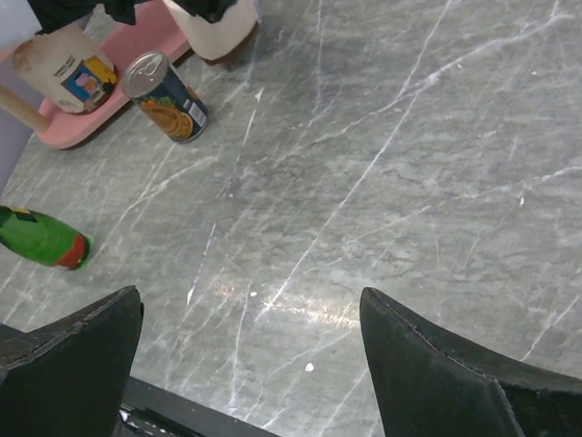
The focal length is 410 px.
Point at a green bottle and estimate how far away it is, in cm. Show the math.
Position in the image: (37, 236)
Opposite edges: (8, 247), (23, 209)
Size in pixels = sqrt((23 - 8)^2 + (247 - 209)^2) = 41 px
True size ≈ 5.4 cm
Depth = focal length * true size / size in pixels = 410 * 5.4 / 41 = 54.0 cm
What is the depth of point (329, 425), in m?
0.391
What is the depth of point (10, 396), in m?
0.073
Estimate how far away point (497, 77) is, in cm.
44.8
